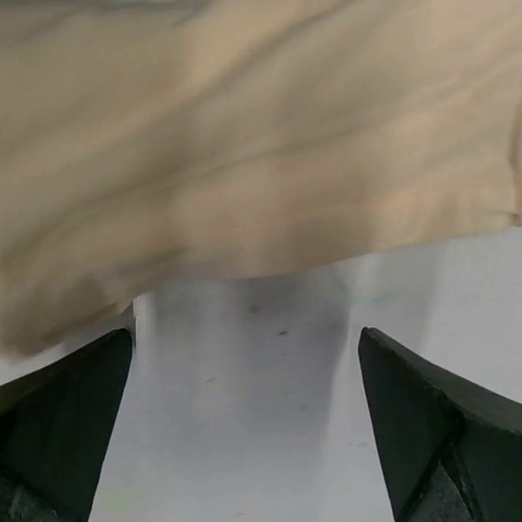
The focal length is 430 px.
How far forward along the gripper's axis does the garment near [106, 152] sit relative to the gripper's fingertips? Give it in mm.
30

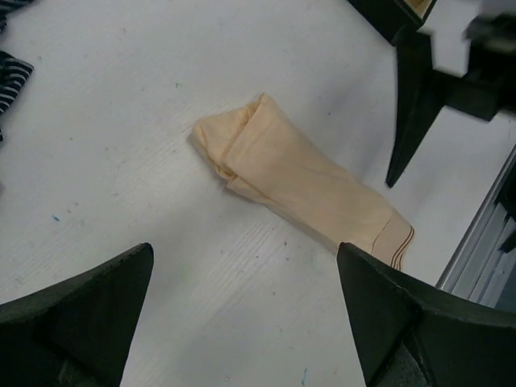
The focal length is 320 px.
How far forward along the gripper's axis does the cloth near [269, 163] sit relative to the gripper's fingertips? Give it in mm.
149

